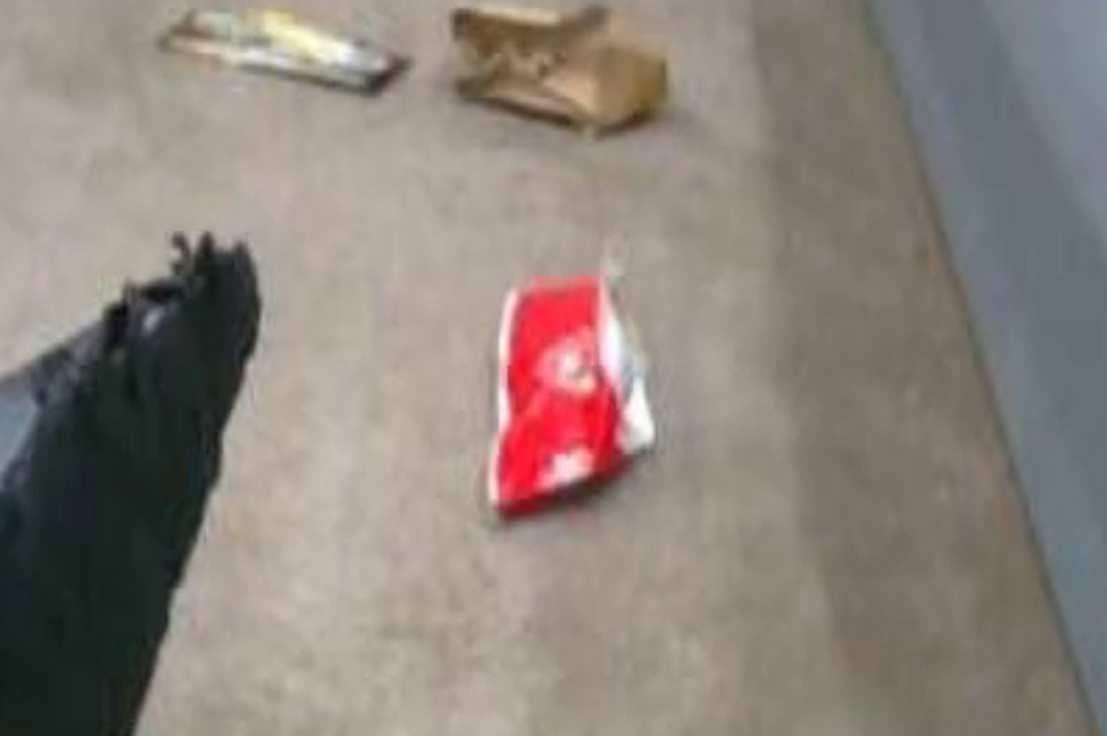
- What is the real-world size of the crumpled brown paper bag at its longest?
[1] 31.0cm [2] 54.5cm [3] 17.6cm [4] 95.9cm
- [3]
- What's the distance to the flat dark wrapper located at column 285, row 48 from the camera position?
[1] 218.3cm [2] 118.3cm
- [2]
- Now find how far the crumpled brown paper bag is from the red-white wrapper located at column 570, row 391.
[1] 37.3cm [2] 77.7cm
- [1]
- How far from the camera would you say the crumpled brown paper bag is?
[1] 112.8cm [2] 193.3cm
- [1]
